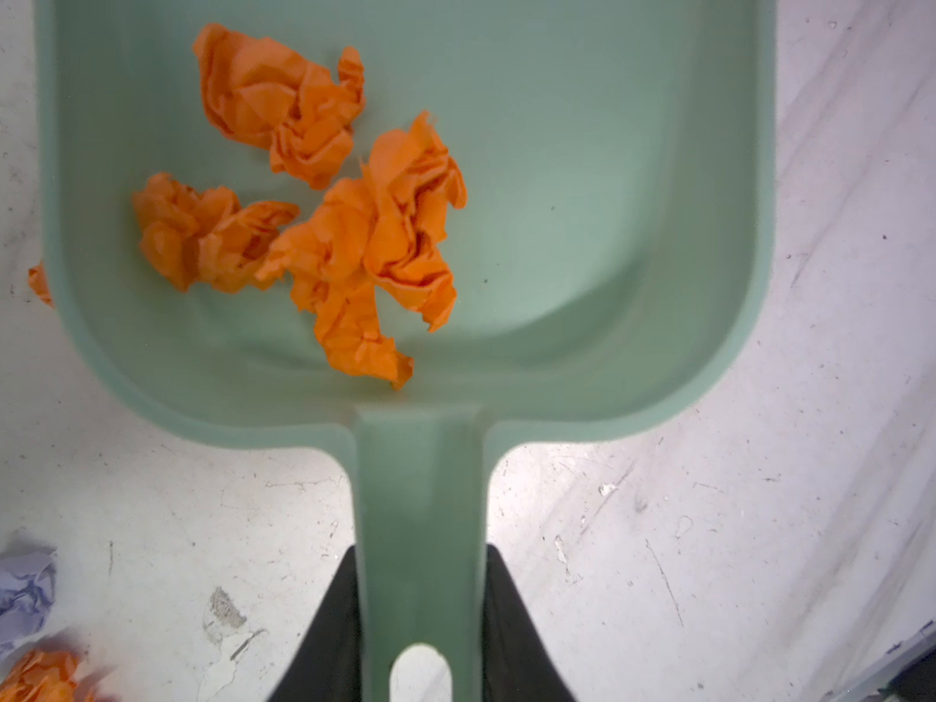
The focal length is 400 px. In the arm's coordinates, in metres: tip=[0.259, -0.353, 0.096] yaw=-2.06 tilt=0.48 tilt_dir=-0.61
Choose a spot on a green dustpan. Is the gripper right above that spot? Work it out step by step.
Green dustpan: pixel (572, 182)
Where the gripper would land: (420, 574)
Gap right in the picture ~ 0.038 m
Gap up in the picture ~ 0.090 m
Picture right, in the arm's axes = (cos(yaw), sin(yaw)) = (cos(-2.06), sin(-2.06)) = (-0.470, -0.883)
Picture up, in the arm's axes = (-sin(yaw), cos(yaw)) = (0.883, -0.470)
Move = gap right * picture right + gap up * picture up = 0.038 * (-0.470, -0.883) + 0.090 * (0.883, -0.470) = (0.062, -0.076) m
Goal = tip + move = (0.259, -0.353) + (0.062, -0.076) = (0.321, -0.429) m
Distance to move = sqrt(0.062**2 + (-0.076)**2) = 0.098 m
Lined up (within 0.02 m)? 0.098 >= 0.02, so no
